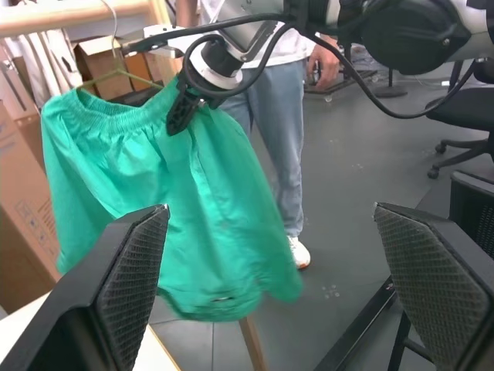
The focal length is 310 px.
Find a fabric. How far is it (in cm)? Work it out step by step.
Location: (113, 161)
Edges: (157, 93), (184, 317)
Size in pixels = √((184 - 157)² + (317 - 93)²) = 226 px
True size ≈ 30.7 cm
Depth = focal length · true size / size in pixels = 310 · 30.7 / 226 = 42.1 cm
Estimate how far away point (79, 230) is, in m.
0.412
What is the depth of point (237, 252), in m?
0.430
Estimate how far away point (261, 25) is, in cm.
30.4
